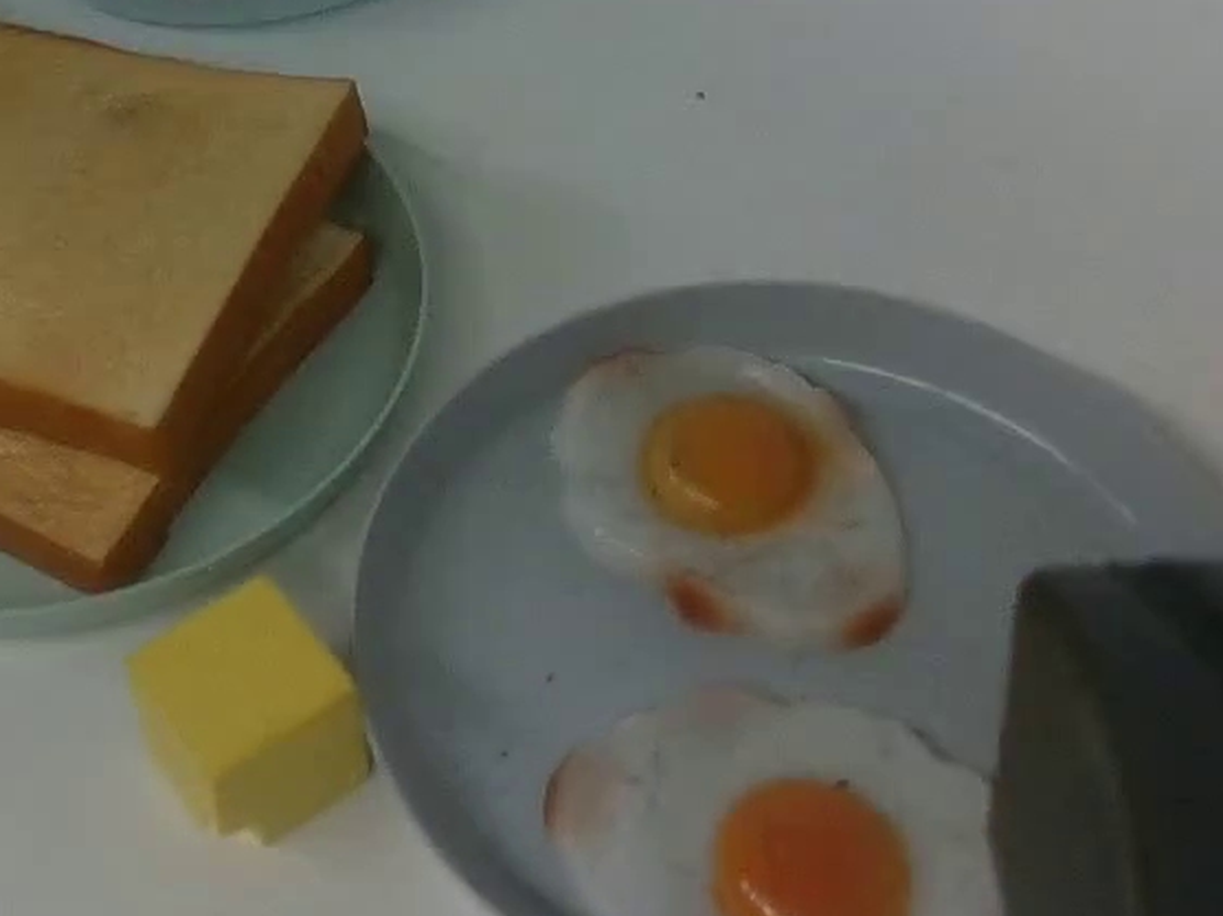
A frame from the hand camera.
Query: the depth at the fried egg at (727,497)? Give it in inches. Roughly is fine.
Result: About 17 in
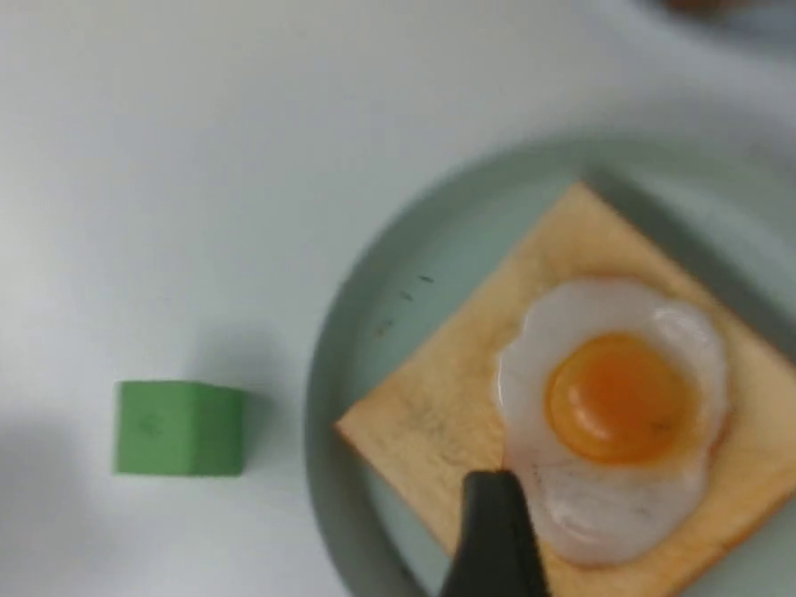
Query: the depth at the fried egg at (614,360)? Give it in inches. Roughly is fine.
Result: About 9 in
